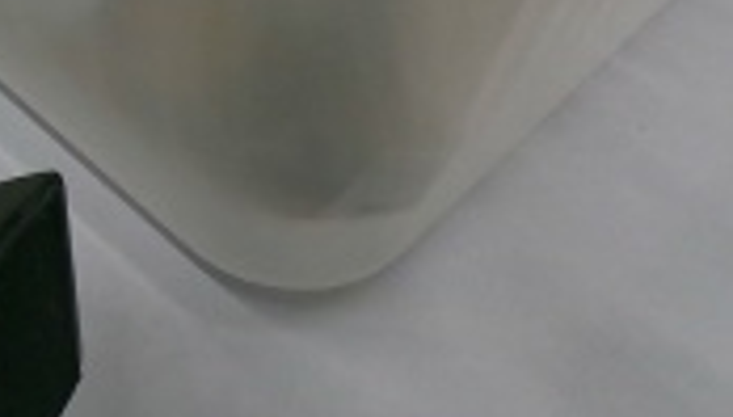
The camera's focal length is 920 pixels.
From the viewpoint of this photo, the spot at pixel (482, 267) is 16.0 cm away.
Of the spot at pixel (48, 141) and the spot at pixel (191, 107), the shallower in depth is the spot at pixel (191, 107).
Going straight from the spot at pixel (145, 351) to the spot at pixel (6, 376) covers 5.8 cm.
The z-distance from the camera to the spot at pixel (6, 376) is 7.9 cm.
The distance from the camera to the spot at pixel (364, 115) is 10.2 cm.
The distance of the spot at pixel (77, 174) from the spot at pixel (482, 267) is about 7.0 cm.
